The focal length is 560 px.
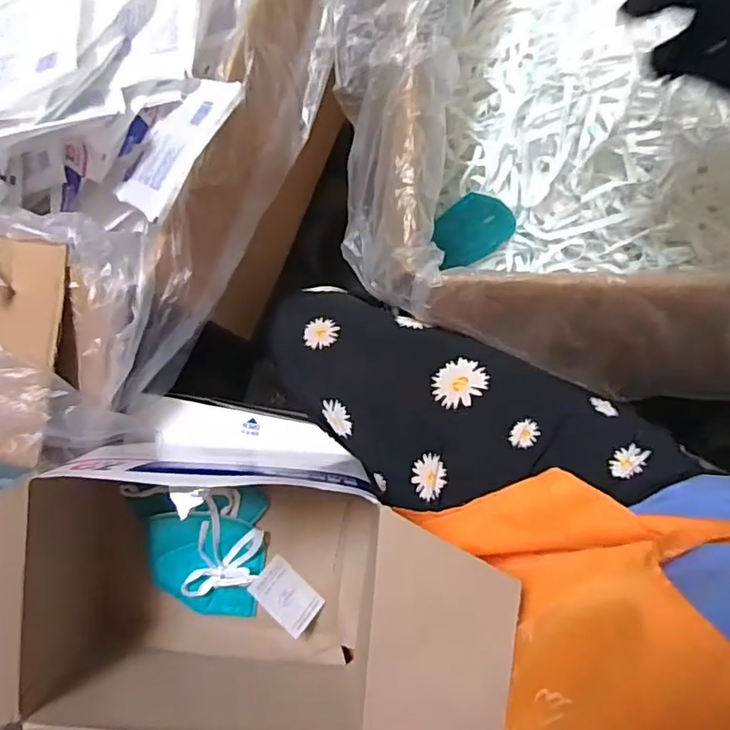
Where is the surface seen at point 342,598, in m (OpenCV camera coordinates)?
(-0.024, 0.237, 0.548)

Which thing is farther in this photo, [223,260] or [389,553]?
[223,260]

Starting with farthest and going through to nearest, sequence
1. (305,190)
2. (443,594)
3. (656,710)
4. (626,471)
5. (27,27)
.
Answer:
(305,190) → (27,27) → (626,471) → (443,594) → (656,710)

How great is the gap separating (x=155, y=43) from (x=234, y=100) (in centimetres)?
11.6

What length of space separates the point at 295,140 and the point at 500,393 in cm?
31.0

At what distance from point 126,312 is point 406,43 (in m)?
0.324

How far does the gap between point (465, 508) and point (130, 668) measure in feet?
1.230

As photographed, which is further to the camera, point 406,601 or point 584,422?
point 584,422

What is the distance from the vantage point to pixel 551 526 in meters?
0.405

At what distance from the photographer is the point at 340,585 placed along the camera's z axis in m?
0.552

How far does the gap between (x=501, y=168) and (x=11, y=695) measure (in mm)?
633

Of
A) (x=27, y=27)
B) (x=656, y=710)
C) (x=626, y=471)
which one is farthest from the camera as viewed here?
(x=27, y=27)

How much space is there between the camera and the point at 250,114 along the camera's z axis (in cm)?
49.9

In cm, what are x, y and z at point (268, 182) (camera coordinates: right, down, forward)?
(-9.6, -17.6, 54.6)

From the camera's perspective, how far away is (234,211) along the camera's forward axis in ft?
1.723

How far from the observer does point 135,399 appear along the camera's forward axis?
0.547 metres

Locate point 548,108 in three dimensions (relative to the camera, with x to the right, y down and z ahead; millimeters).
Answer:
(166, -235, 554)

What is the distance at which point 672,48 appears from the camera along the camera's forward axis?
0.375 metres

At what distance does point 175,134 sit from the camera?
0.487 metres

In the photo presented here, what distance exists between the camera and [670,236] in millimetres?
593

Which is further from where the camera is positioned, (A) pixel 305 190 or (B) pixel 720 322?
(A) pixel 305 190

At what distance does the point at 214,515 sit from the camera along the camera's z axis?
0.534m

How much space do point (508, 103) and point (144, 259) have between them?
380 millimetres
